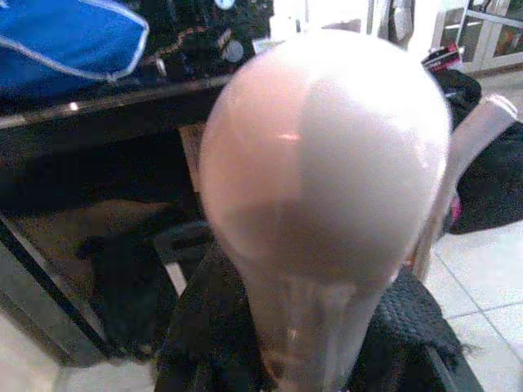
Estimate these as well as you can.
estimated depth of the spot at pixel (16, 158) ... 20.3 inches.
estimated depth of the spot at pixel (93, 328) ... 33.7 inches.
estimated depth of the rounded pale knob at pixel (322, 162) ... 2.0 inches.
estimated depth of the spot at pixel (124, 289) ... 33.2 inches.
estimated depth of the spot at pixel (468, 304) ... 35.9 inches.
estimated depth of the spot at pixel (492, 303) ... 35.7 inches.
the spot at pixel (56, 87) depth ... 19.3 inches.
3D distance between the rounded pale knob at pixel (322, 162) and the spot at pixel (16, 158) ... 23.9 inches.
